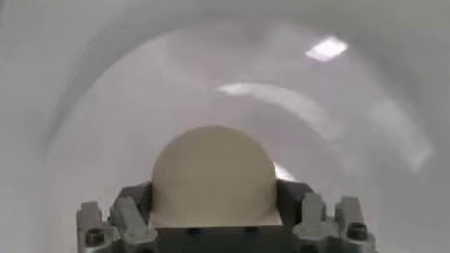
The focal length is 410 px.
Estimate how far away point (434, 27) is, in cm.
35.0
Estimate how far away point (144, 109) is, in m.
0.32
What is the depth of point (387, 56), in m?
0.35
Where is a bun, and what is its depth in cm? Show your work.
Position in the image: (214, 174)
Edge pixels: (152, 177), (276, 175)
Span in the image = sqrt((276 - 152)**2 + (177 - 175)**2) = 124 px
True span ~ 7.1 cm
Depth = focal length * true span / span in the image = 410 * 7.1 / 124 = 23.5 cm
